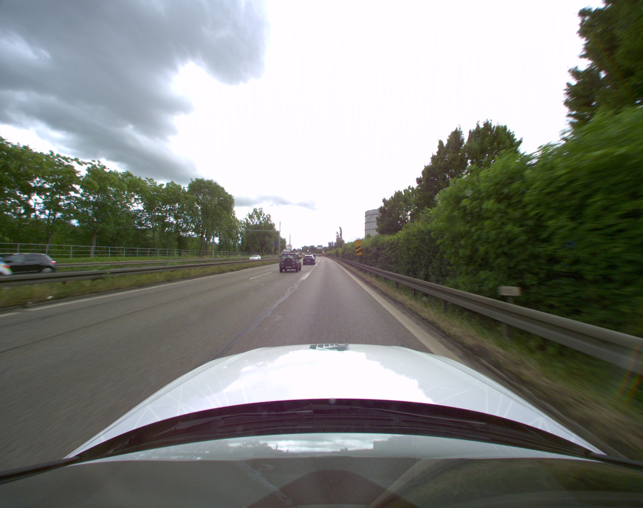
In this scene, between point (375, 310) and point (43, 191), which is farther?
point (43, 191)

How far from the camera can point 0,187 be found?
22647 millimetres

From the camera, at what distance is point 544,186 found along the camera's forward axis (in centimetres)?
367

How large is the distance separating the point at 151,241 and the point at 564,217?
1961 inches

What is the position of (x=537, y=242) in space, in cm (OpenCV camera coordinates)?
(343, -16, 390)

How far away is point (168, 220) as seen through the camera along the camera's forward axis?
45125 mm

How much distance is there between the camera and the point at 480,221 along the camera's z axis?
497 cm

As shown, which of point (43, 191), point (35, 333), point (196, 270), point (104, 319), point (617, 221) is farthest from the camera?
point (43, 191)

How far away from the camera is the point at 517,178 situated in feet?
13.7

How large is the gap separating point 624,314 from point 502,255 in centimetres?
194

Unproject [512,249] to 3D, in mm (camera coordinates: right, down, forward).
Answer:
(3193, -51, 4130)

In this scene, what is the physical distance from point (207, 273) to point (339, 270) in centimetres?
1103

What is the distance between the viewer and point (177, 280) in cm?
1408

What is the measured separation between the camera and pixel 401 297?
7.56m

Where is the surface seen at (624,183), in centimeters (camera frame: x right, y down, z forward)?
(353, -81, 285)

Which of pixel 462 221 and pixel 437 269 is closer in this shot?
pixel 462 221

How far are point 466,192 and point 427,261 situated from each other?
3.68 meters

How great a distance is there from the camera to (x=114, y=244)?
121ft

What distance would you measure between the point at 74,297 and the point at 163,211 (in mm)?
37914

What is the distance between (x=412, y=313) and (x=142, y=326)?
20.3ft

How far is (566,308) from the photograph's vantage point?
3.49 metres

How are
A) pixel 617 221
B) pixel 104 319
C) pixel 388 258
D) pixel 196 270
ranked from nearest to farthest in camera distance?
pixel 617 221, pixel 104 319, pixel 388 258, pixel 196 270

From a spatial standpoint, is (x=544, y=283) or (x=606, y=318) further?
(x=544, y=283)
